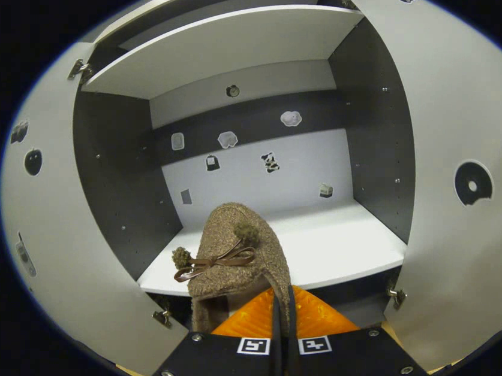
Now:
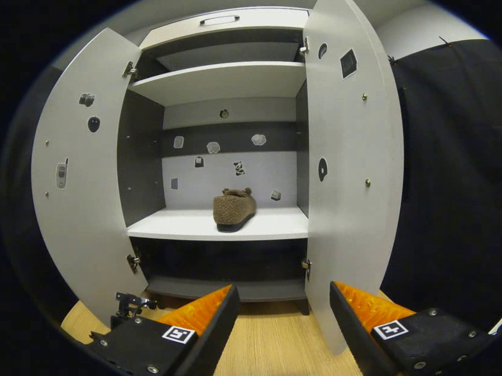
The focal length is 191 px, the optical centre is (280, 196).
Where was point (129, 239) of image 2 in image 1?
[147, 295]
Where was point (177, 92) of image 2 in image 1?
[157, 76]
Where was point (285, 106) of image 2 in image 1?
[319, 70]
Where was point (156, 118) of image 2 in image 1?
[138, 117]
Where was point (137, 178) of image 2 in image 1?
[131, 206]
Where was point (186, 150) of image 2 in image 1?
[191, 150]
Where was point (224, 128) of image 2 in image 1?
[237, 111]
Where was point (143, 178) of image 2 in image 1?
[140, 204]
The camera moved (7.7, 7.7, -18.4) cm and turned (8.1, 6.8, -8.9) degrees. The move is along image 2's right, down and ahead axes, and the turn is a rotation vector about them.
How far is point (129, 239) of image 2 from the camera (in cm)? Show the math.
Match in image 1: (147, 295)
Lens distortion: too large to triangulate
Depth by eye ≈ 38.4 cm
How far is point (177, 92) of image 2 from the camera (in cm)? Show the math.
Match in image 1: (157, 76)
Lens distortion: too large to triangulate
Depth by eye ≈ 46.9 cm
